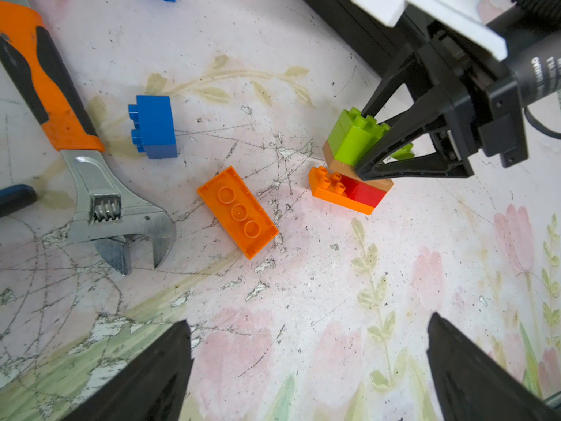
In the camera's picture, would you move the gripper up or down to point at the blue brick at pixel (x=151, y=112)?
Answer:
Up in the wrist-cam view.
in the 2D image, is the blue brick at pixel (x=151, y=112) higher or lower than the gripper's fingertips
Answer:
The blue brick at pixel (x=151, y=112) is higher in the 2D image.
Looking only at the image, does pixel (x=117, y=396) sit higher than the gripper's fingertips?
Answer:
No.
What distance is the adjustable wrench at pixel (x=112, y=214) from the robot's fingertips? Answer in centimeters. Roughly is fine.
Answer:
Distance is 15 cm.
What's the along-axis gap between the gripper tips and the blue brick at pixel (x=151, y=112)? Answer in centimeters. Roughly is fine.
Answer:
10 cm in the pointing direction.
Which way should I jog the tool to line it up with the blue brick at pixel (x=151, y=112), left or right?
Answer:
My answer: left.
